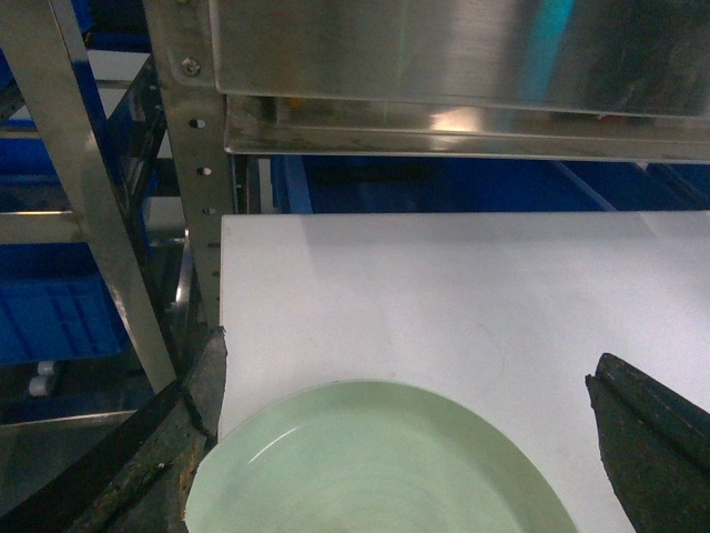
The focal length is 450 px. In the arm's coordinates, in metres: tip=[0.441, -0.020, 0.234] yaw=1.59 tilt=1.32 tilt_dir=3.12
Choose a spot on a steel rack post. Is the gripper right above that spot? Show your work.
Steel rack post: at (83, 210)
Where the gripper would land: below the picture
Gap right in the picture ~ -0.226 m
Gap up in the picture ~ 0.256 m
Picture right, in the arm's axes = (cos(yaw), sin(yaw)) = (cos(1.59), sin(1.59)) = (-0.019, 1.000)
Picture up, in the arm's axes = (-sin(yaw), cos(yaw)) = (-1.000, -0.019)
Move = gap right * picture right + gap up * picture up = -0.226 * (-0.019, 1.000) + 0.256 * (-1.000, -0.019) = (-0.252, -0.231) m
New position = tip + move = (0.441, -0.020) + (-0.252, -0.231) = (0.189, -0.251) m
Distance to move = sqrt((-0.252)**2 + (-0.231)**2) = 0.342 m
Lined up (within 0.02 m)? 0.342 >= 0.02, so no
